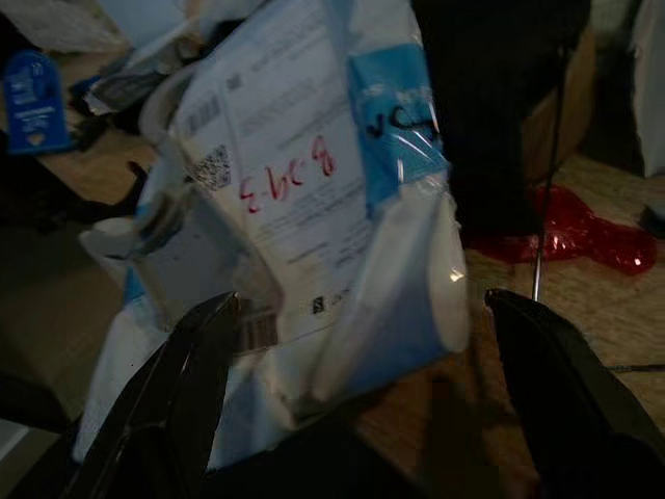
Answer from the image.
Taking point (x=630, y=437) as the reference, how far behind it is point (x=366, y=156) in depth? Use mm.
54 millimetres

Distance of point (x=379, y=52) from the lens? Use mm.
117 millimetres

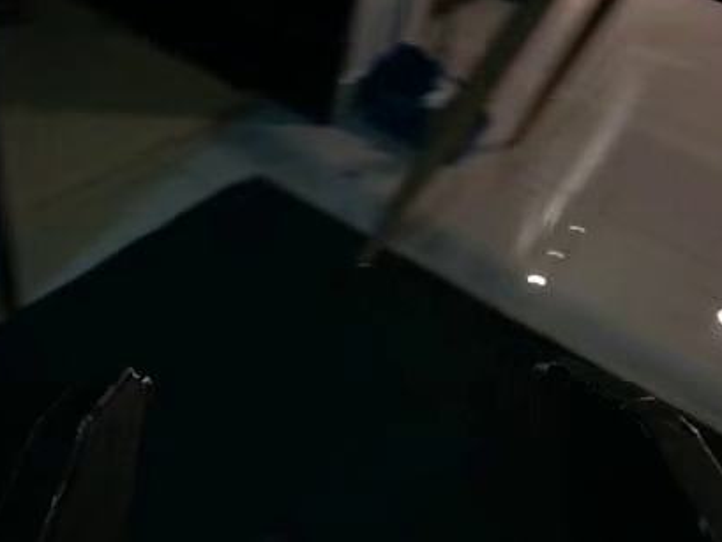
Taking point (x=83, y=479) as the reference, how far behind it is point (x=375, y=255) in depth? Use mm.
1120 millimetres

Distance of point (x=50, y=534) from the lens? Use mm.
67 millimetres

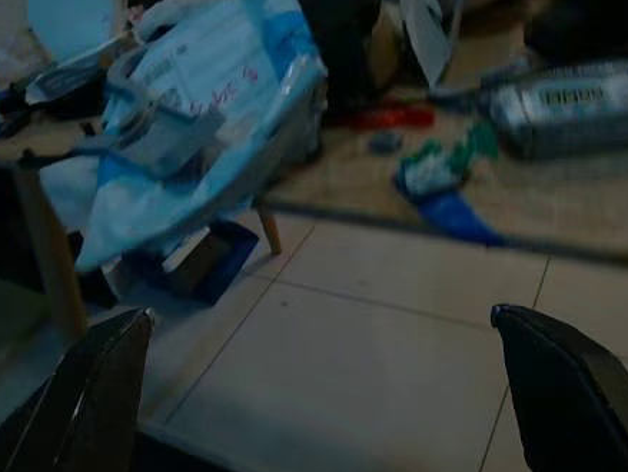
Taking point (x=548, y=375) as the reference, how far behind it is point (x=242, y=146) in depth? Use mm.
249 millimetres

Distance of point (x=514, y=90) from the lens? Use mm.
325 millimetres

